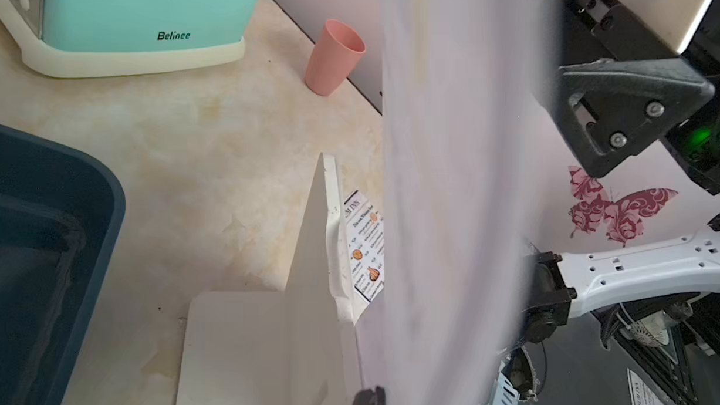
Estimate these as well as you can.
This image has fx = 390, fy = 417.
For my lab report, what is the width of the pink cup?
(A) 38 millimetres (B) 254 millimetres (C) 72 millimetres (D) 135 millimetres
C
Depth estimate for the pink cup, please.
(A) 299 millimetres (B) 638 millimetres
B
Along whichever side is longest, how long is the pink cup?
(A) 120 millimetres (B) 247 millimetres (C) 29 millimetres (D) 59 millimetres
A
